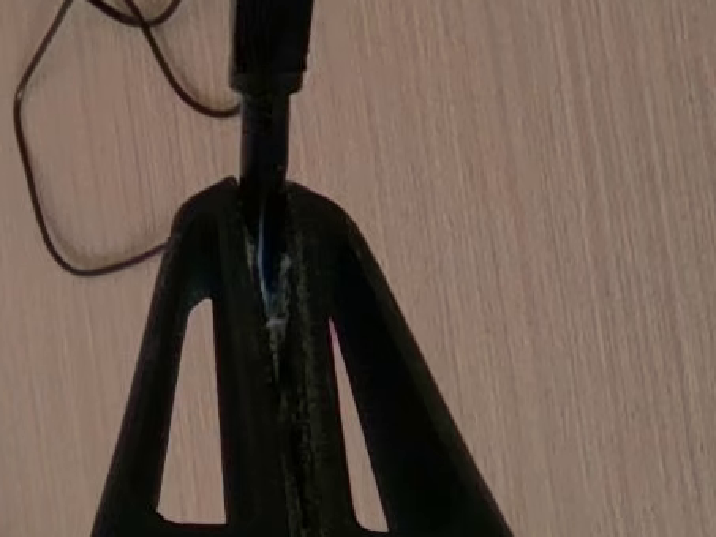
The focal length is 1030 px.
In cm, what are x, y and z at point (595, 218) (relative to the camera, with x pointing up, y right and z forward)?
(1.9, 8.5, 40.3)

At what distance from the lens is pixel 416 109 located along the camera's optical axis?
42.7 cm

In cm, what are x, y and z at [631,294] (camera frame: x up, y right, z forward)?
(-0.9, 9.7, 39.9)

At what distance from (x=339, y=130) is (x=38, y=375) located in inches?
8.50

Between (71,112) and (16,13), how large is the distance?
0.07m

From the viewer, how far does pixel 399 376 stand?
10.6cm

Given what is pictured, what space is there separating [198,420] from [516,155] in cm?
18.2

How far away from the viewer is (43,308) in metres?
0.53

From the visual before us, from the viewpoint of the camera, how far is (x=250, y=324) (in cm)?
10.9

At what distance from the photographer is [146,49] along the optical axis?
48.2 centimetres

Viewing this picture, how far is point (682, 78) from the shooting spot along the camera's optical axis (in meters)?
0.39

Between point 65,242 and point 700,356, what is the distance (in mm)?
300

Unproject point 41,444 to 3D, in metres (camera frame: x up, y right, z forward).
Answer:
(-0.094, -0.169, 0.532)

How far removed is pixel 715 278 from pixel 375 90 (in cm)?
14.7

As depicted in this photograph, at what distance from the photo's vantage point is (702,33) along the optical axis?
0.38 m

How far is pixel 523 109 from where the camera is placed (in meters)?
0.41

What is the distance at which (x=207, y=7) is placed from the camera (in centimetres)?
46.2
